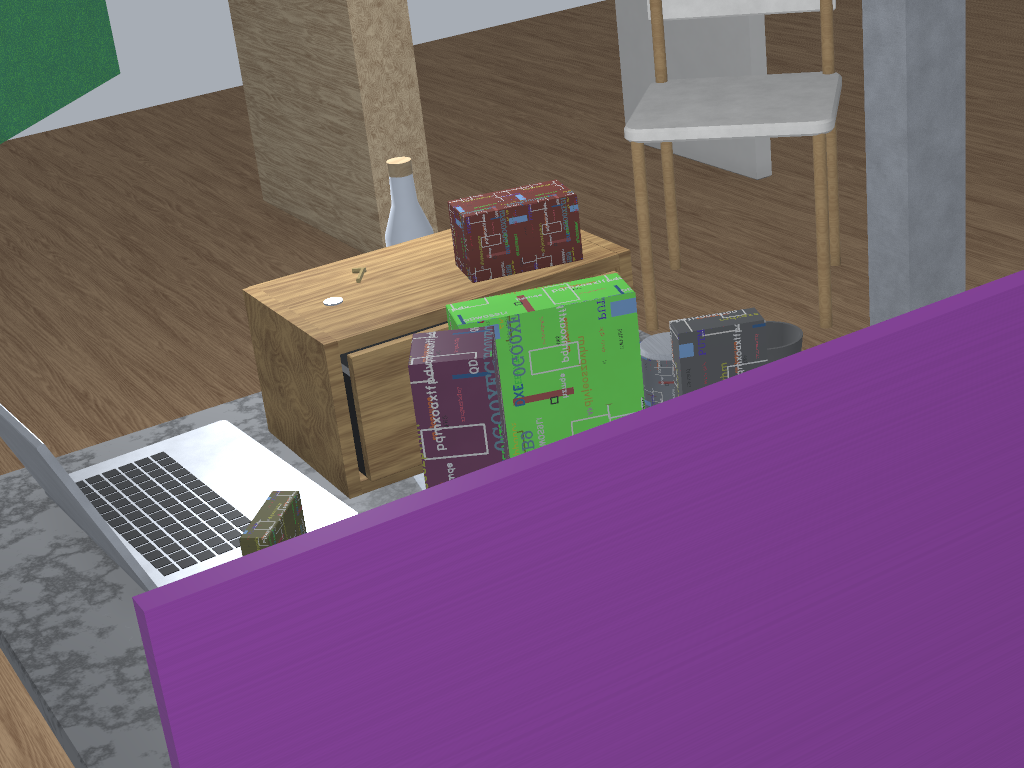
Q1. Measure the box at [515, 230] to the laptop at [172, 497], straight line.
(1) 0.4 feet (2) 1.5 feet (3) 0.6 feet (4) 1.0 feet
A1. (2) 1.5 feet

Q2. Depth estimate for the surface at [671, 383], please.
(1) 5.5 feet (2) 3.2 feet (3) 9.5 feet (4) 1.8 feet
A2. (1) 5.5 feet

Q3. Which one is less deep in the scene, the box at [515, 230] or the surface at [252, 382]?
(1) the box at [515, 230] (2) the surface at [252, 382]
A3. (1) the box at [515, 230]

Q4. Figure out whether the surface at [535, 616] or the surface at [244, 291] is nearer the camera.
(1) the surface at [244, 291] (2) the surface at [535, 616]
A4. (2) the surface at [535, 616]

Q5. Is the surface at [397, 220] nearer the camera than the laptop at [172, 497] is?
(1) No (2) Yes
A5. (1) No

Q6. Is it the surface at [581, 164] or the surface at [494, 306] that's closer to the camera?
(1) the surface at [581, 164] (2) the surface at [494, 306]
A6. (2) the surface at [494, 306]

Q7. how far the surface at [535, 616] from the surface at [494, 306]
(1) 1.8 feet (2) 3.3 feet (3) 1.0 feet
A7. (1) 1.8 feet

